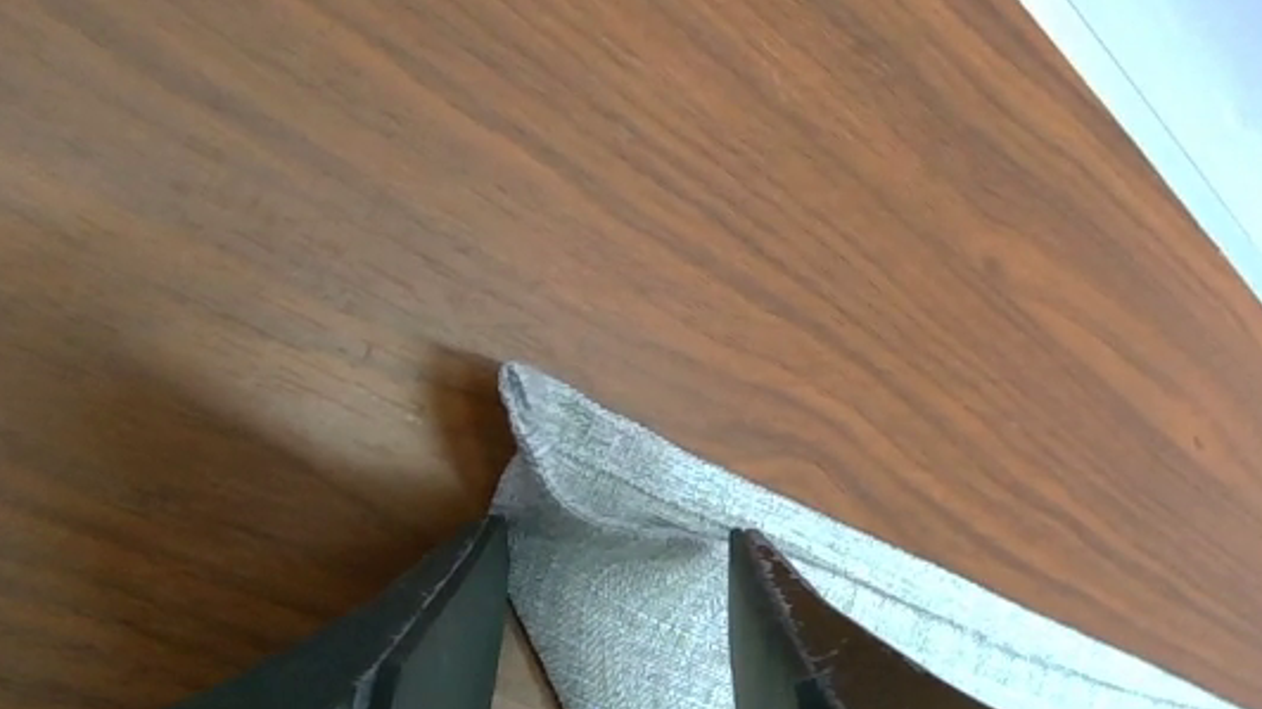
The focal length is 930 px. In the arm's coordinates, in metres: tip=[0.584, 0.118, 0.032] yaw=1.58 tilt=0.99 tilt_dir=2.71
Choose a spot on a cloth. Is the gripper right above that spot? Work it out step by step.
Cloth: at (620, 520)
Where the gripper would land: (576, 539)
Error right in the image: about 0.010 m
Error up in the image: about 0.003 m
Image right, in the arm's axes = (cos(yaw), sin(yaw)) = (cos(1.58), sin(1.58)) = (-0.009, 1.000)
Image up, in the arm's axes = (-sin(yaw), cos(yaw)) = (-1.000, -0.009)
Move = error right * image right + error up * image up = 0.010 * (-0.009, 1.000) + 0.003 * (-1.000, -0.009) = (-0.003, 0.010) m
Target = tip + move = (0.584, 0.118) + (-0.003, 0.010) = (0.581, 0.128) m
Length of the move = sqrt((-0.003)^2 + 0.010^2) = 0.010 m
Lined up (within 0.02 m)? 0.010 < 0.02, so yes
